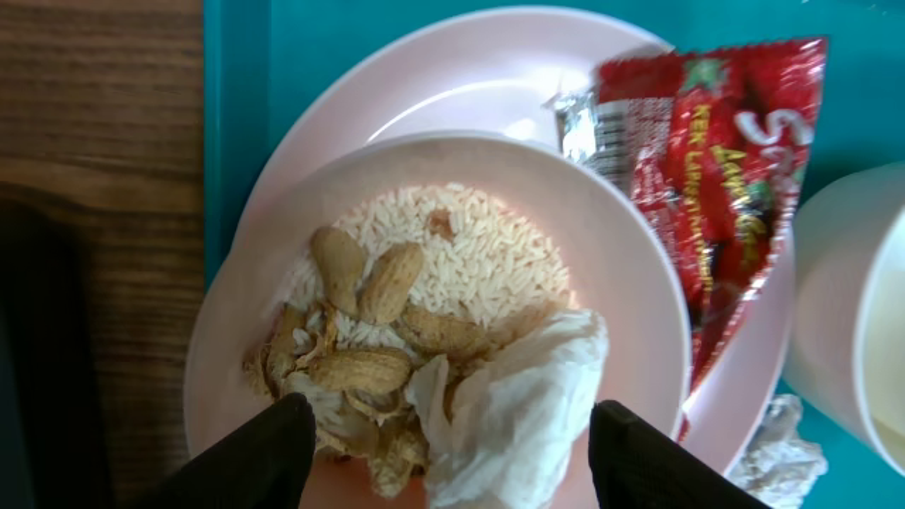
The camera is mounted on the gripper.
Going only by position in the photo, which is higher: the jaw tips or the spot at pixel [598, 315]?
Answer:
The spot at pixel [598, 315]
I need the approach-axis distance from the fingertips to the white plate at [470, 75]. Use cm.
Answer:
About 7.9 centimetres
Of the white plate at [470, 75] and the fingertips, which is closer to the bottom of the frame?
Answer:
The fingertips
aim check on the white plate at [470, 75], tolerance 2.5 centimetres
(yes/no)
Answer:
No
